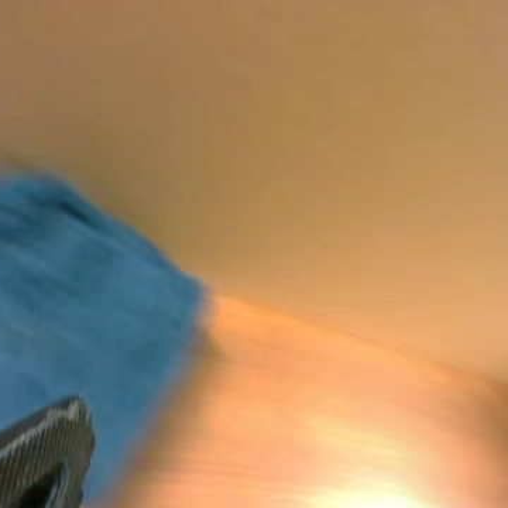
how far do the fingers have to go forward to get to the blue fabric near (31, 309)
25.8 cm.
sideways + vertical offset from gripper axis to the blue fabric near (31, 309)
24.5 cm to the left and 14.2 cm down.
